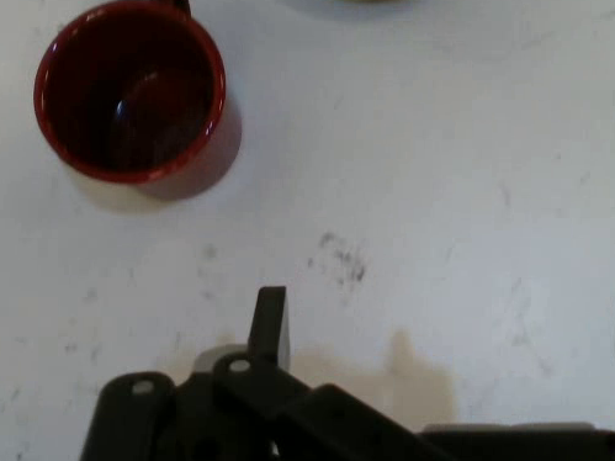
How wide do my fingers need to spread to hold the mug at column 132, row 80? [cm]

9.9 cm

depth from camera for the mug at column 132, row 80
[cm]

47.5 cm

